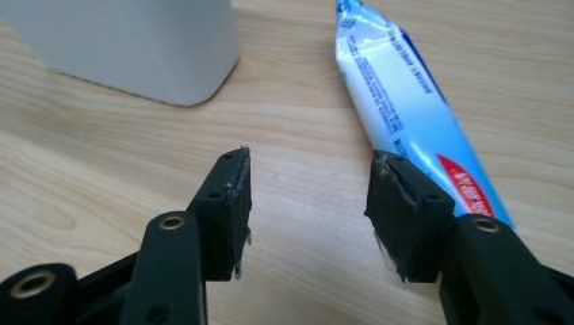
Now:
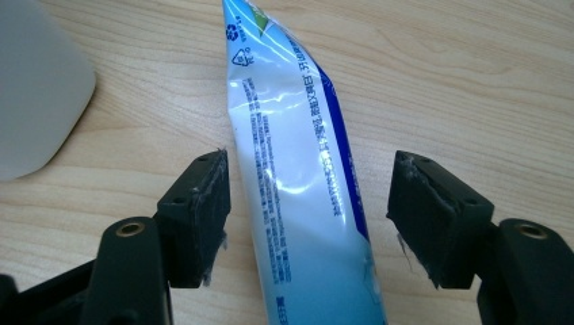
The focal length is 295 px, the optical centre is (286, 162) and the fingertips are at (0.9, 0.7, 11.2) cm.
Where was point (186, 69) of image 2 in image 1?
[295, 50]
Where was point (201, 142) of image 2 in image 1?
[311, 88]
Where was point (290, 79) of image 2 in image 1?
[380, 33]
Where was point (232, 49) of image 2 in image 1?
[341, 18]
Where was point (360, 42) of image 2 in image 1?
[415, 32]
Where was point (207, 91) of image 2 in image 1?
[312, 61]
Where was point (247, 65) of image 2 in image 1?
[350, 27]
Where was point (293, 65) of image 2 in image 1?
[382, 25]
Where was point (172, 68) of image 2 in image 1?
[286, 49]
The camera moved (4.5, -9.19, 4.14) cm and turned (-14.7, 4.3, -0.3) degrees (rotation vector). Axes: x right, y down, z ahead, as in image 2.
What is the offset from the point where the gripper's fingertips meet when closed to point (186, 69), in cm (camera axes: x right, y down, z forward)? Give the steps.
Same point in image 1: (295, 50)
Lens distortion: small
Corrected for the turn = (295, 50) rotated by (14.7, -4.3, 0.3) degrees = (273, -48)
Disparity in y = -48 − 69 = -117 px
Pixels from centre = -48 − 162 = -210 px
Depth = (focal length × move down − pixels from centre × move ahead) / disparity = (295 × (-9.19) − (-210) × 4.14) / (-117) = (-2711.05 − (-869.4)) / (-117) = -1841.65 / (-117) = 15.7 cm
Right of the camera = (x − centre x) × depth / focal length = (186 − 286) × 15.7 / 295 = -5.3 cm
Down from the camera = (y − centre y) × depth / focal length = (69 − 162) × 15.7 / 295 = -4.9 cm
Offset = (right, down, depth) − fingertips = (-5.3, -4.9, 15.7) − (0.9, 0.7, 11.2) = (-6.2, -5.6, 4.5) cm
Would closing now pinch that exact spot? no
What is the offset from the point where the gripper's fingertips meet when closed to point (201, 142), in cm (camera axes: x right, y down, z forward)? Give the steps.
Same point in image 1: (311, 88)
Lens distortion: small
Corrected for the turn = (311, 88) rotated by (14.7, -4.3, 0.3) degrees = (291, 0)
Disparity in y = 0 − 142 = -142 px
Pixels from centre = 0 − 162 = -162 px
Depth = (focal length × move down − pixels from centre × move ahead) / disparity = (295 × (-9.19) − (-162) × 4.14) / (-142) = (-2711.05 − (-670.68)) / (-142) = -2040.37 / (-142) = 14.4 cm
Right of the camera = (x − centre x) × depth / focal length = (201 − 286) × 14.4 / 295 = -4.1 cm
Down from the camera = (y − centre y) × depth / focal length = (142 − 162) × 14.4 / 295 = -1.0 cm
Offset = (right, down, depth) − fingertips = (-4.1, -1.0, 14.4) − (0.9, 0.7, 11.2) = (-5.0, -1.7, 3.2) cm
Would closing now pinch that exact spot? no
